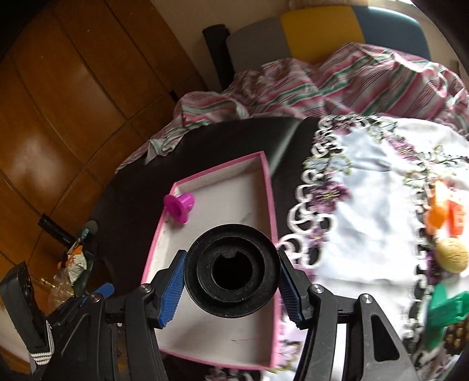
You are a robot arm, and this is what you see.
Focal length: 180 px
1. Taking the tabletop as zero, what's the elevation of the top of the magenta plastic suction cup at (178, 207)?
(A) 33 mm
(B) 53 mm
B
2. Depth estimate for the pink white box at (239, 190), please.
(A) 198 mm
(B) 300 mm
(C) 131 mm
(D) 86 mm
B
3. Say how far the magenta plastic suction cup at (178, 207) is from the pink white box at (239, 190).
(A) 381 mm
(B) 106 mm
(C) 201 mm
B
